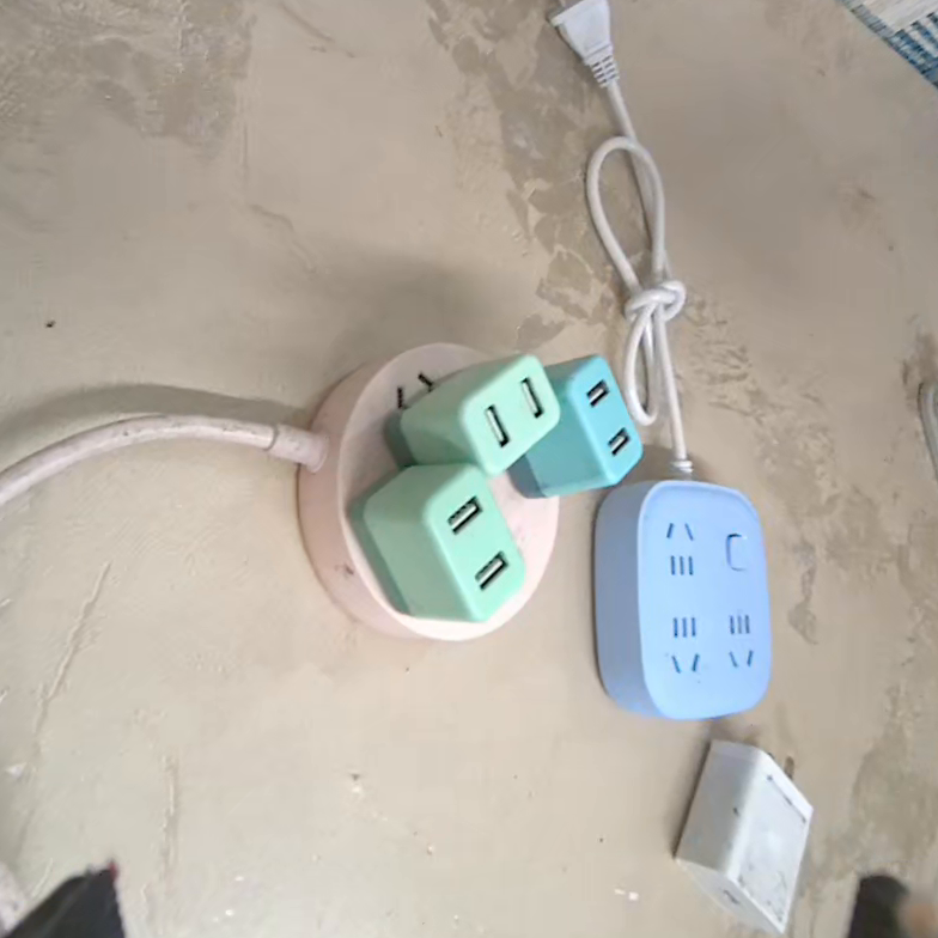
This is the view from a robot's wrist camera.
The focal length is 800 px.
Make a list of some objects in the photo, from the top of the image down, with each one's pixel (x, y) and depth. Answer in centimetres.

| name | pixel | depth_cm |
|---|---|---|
| green USB charger | [487, 416] | 25.1 |
| round pink power strip | [352, 418] | 27.0 |
| green USB charger | [438, 541] | 22.8 |
| blue power strip | [683, 629] | 35.5 |
| white plastic box | [743, 840] | 35.8 |

